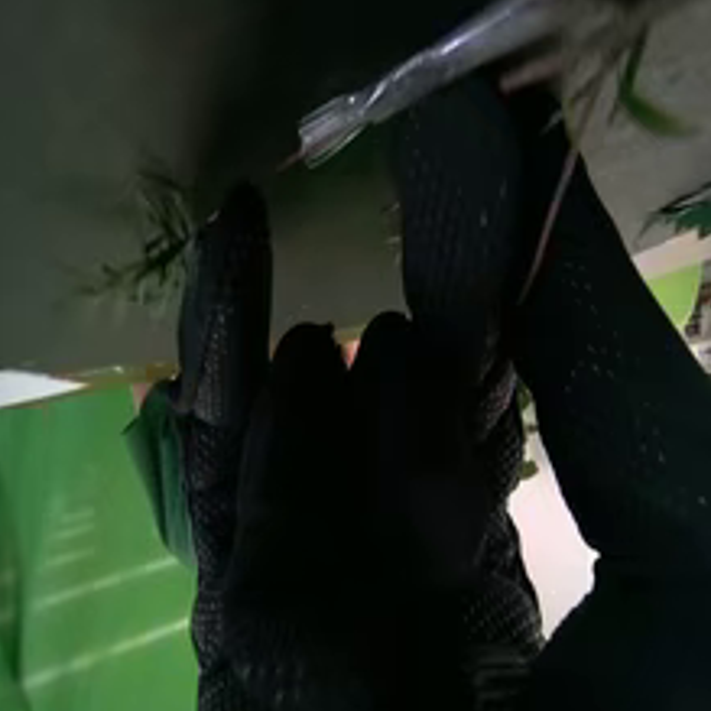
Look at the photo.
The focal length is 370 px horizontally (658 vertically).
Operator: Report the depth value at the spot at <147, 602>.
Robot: Roughly 43.4 inches.
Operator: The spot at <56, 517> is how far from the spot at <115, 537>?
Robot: Roughly 5.9 inches.
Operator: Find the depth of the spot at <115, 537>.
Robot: Roughly 42.2 inches.
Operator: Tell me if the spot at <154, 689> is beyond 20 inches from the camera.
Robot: Yes.
